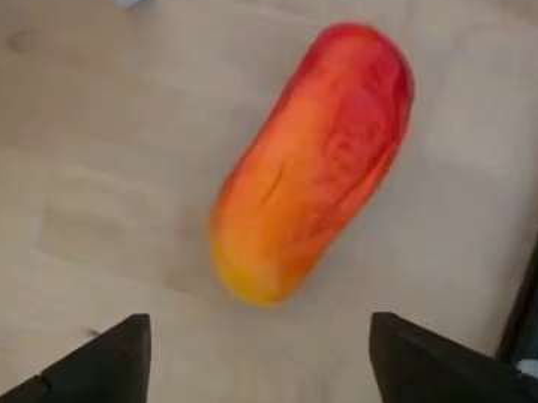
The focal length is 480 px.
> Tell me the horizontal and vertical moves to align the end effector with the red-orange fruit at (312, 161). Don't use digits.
Three centimetres to the right, then two centimetres up
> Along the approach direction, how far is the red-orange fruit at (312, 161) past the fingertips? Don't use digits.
Nine centimetres
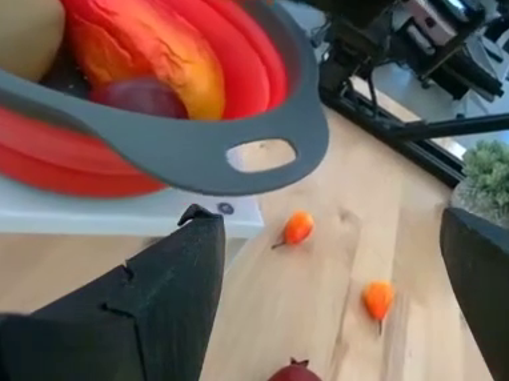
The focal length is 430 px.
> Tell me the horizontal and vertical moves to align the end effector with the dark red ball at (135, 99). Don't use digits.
Eight centimetres to the left, then one centimetre up
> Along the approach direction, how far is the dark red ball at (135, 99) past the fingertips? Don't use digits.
Eight centimetres
